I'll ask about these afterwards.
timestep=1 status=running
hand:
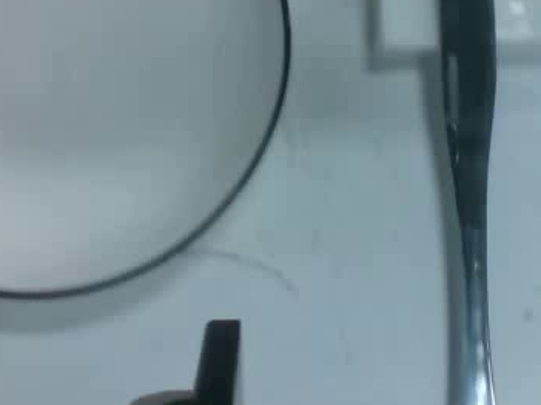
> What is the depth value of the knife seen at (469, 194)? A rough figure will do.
33 centimeters
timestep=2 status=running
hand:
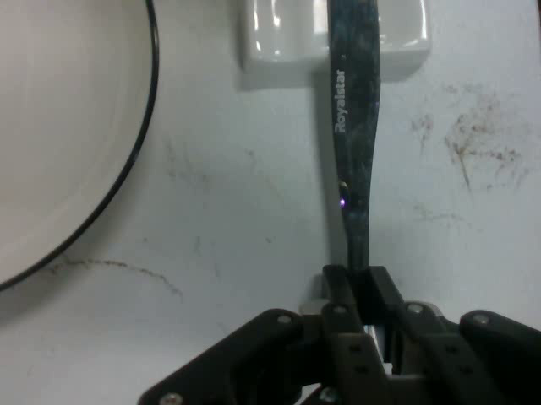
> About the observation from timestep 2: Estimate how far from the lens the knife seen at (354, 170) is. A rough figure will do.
19 centimeters
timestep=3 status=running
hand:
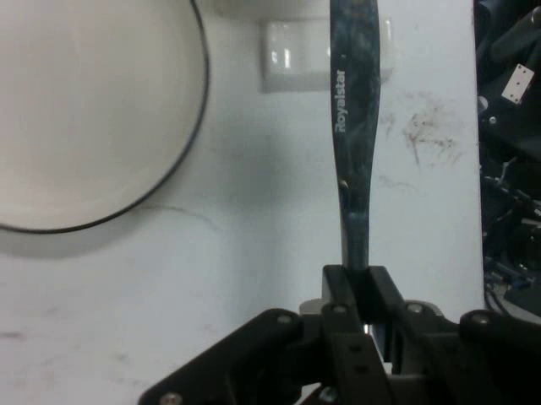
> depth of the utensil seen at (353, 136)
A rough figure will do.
18 centimeters
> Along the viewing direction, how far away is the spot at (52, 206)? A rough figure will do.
29 centimeters
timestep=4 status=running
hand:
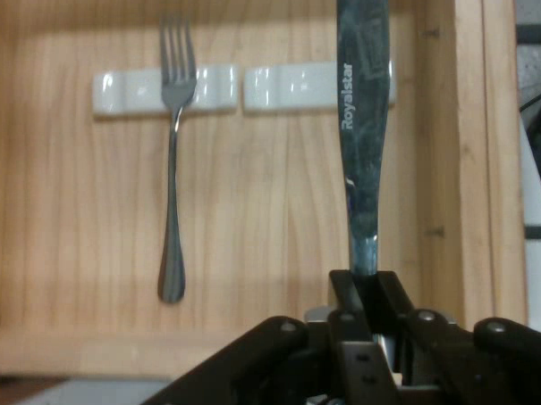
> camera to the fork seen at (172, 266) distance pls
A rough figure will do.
41 centimeters
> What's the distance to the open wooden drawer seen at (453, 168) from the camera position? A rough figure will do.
33 centimeters
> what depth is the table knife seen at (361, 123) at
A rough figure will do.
18 centimeters
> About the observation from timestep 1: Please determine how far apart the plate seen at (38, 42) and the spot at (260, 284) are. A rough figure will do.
12 centimeters
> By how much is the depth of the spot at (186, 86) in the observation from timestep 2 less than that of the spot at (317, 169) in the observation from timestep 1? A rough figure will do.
14 centimeters
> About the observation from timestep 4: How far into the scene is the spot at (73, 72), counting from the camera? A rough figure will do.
44 centimeters
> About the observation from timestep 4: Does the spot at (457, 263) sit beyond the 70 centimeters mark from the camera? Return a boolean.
false
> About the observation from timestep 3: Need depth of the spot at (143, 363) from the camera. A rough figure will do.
30 centimeters
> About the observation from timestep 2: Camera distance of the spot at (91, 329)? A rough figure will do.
20 centimeters
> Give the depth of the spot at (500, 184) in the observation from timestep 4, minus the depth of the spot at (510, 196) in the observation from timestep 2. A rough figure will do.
10 centimeters
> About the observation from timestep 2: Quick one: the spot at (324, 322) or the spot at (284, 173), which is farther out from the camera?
the spot at (284, 173)
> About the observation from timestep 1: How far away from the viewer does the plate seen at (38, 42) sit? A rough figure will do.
35 centimeters
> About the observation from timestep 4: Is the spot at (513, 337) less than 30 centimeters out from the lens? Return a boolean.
true
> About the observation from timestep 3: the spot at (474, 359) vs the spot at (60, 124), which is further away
the spot at (60, 124)
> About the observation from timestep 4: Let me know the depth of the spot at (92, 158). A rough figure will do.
43 centimeters
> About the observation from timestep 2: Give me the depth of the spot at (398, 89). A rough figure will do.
21 centimeters
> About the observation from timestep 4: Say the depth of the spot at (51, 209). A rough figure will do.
43 centimeters
